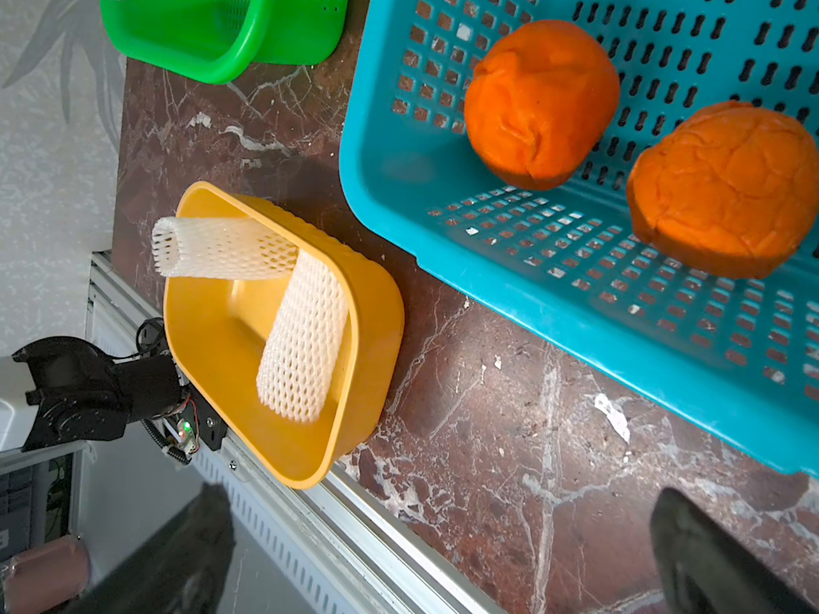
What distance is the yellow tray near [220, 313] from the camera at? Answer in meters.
approximately 0.442 m
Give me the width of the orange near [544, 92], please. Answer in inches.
approximately 2.5 in
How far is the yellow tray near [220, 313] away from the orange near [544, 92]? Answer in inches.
approximately 15.2 in
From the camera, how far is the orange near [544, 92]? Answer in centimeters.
approximately 18.9 cm
